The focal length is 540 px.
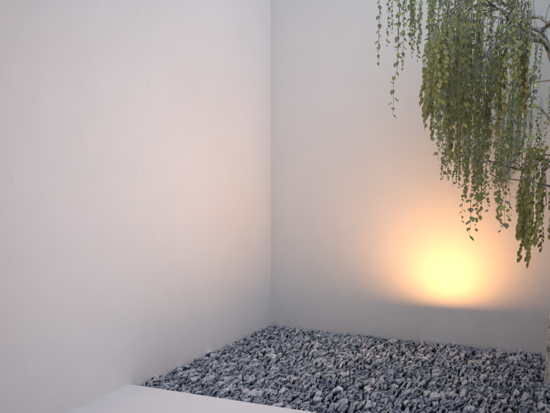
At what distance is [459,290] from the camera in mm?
3771

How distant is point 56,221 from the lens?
9.89 ft

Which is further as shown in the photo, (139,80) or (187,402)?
(139,80)

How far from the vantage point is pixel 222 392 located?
10.6 feet

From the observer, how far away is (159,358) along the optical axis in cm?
359

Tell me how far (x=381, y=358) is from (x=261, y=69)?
2405 millimetres

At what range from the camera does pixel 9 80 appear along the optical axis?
112 inches

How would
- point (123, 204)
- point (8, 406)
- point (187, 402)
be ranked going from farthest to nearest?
point (123, 204) > point (187, 402) > point (8, 406)

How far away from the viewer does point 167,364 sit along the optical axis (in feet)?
12.0

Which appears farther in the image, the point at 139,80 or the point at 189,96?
the point at 189,96

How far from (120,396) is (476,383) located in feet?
6.67

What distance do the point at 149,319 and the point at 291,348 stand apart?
1.04 meters

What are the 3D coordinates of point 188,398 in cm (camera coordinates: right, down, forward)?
(-45, 106, 310)

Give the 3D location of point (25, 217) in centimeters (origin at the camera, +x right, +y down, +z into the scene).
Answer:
(-110, 7, 289)

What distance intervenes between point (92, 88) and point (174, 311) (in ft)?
4.59

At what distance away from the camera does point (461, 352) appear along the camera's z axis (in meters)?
3.62

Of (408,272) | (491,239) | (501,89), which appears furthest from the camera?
(408,272)

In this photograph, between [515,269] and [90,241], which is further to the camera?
[515,269]

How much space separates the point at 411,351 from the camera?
3.74 metres

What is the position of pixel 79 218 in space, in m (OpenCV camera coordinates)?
(-0.96, 0.08, 3.12)

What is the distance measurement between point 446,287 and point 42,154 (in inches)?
102

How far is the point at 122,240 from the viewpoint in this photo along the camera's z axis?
3.35 meters

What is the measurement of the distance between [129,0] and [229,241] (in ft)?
5.37
